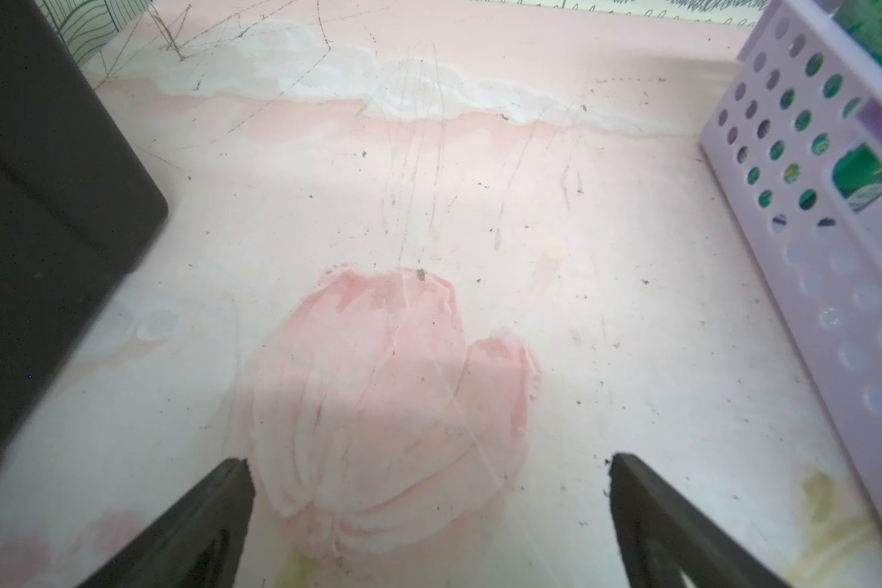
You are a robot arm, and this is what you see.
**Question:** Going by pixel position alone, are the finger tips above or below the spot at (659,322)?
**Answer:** below

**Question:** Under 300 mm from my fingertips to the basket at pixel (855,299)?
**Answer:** yes

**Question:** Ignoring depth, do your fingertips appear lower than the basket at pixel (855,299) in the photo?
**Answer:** yes

